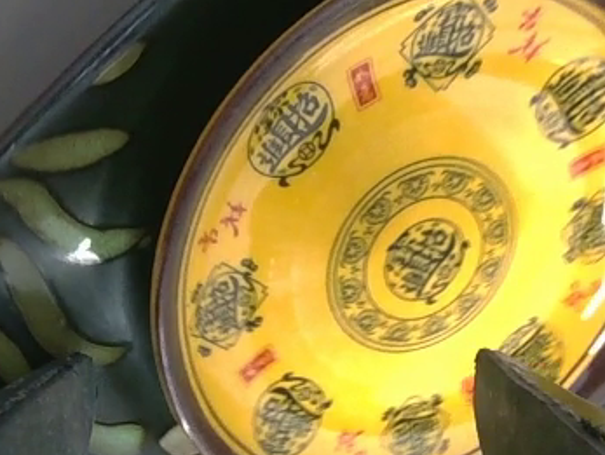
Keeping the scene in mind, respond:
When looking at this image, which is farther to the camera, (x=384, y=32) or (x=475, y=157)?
(x=475, y=157)

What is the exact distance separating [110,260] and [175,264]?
1.4 centimetres

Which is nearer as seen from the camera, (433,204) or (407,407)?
(433,204)

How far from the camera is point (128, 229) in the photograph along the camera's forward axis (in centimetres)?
14.1

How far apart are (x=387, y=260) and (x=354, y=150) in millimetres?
31

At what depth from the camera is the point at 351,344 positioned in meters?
0.177

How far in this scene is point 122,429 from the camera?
0.525 ft

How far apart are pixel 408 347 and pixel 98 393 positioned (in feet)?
0.271

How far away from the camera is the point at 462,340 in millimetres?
191

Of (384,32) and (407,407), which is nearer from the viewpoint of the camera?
(384,32)

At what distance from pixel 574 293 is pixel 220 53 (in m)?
0.125

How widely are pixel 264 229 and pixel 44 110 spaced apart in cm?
5.2

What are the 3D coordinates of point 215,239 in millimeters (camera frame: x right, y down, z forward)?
(-19, 3, 149)

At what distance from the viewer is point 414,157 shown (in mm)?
162

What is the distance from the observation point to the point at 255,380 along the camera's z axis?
16.8 cm

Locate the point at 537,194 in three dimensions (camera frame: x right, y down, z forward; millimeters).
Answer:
(61, -8, 179)

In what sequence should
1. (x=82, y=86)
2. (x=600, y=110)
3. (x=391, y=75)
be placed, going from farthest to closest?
(x=600, y=110)
(x=391, y=75)
(x=82, y=86)

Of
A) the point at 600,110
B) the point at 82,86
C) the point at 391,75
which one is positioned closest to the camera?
the point at 82,86

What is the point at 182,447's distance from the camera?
0.557 ft

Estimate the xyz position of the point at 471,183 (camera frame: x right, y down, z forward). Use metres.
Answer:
(0.042, -0.011, 0.171)

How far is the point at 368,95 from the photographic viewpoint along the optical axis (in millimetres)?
150

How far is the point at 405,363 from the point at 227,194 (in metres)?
0.075

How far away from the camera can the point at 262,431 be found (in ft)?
0.569
